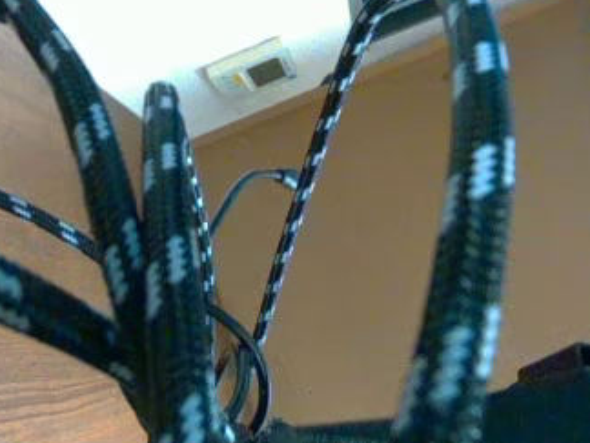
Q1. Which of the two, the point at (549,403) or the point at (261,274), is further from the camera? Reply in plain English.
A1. The point at (261,274) lies farther out.

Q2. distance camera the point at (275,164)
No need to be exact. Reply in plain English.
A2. Approximately 106 cm.

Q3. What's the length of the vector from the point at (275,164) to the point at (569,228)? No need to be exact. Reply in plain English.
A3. Looks like 49 cm.

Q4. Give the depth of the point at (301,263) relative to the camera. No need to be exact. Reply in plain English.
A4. That's 103 cm.

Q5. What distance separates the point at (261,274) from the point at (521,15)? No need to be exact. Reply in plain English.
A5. About 62 cm.

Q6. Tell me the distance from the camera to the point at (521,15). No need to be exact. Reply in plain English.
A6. Its depth is about 103 cm.

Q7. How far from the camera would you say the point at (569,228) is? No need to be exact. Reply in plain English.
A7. The depth is 95 cm.

